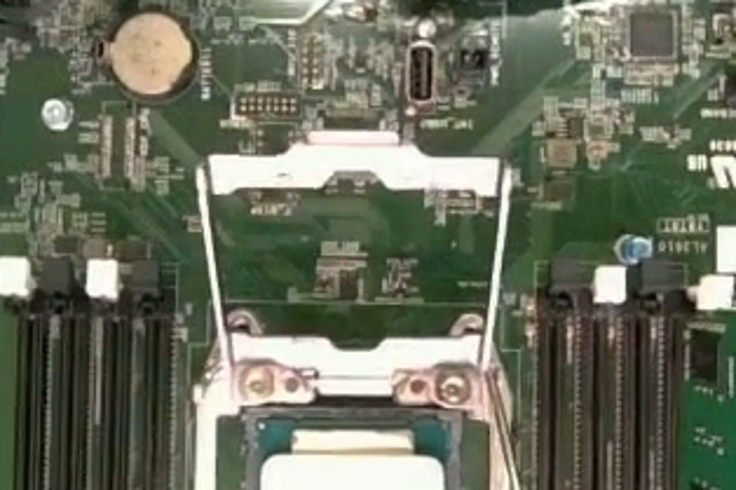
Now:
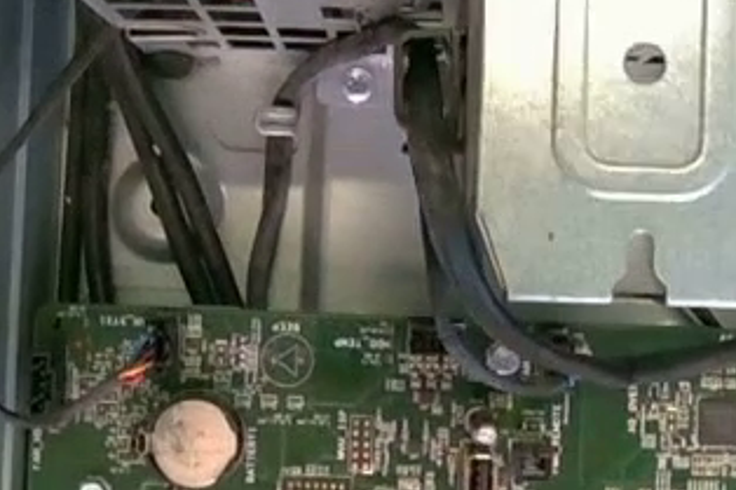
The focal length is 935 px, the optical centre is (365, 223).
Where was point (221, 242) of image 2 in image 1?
out of view
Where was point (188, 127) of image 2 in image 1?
out of view
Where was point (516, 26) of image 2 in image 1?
out of view
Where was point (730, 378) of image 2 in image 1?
out of view
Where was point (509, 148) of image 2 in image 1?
out of view
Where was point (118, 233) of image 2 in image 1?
out of view
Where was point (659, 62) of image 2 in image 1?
out of view
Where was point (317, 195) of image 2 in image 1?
out of view
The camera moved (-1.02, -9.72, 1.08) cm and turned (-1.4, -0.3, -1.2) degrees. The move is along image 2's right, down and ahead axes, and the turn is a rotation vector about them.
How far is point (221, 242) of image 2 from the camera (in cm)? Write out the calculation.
In image 1: out of view, so can't triangulate
Estimated depth ≈ 23.4 cm
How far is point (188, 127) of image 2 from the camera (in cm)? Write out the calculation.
In image 1: out of view, so can't triangulate
Estimated depth ≈ 23.8 cm
